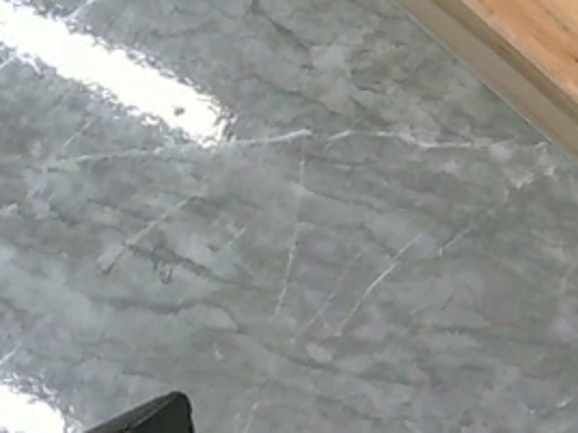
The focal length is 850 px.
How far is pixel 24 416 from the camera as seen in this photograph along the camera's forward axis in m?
0.317

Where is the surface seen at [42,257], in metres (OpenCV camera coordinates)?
(-0.085, 0.016, 0.322)

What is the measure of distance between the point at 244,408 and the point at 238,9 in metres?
0.145

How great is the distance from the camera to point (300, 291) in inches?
12.46

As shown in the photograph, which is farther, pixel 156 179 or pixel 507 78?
pixel 156 179

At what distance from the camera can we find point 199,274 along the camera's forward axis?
319 mm

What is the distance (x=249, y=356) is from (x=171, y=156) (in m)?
0.077

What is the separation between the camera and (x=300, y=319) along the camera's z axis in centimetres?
31.6

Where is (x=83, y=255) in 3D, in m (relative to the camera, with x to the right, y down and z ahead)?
(-0.071, 0.015, 0.321)

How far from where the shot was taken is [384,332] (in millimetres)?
314

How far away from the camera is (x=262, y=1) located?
1.073 ft

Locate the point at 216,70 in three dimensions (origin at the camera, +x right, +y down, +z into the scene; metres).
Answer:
(-0.024, -0.052, 0.326)

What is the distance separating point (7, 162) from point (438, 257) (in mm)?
156

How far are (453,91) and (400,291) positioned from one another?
0.078 metres

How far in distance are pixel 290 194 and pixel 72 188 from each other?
7.6 cm

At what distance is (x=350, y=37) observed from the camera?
324 millimetres

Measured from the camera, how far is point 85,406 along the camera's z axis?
316 millimetres

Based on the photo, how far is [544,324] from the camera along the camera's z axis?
0.311 m

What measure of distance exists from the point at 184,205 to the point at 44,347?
7.0 centimetres
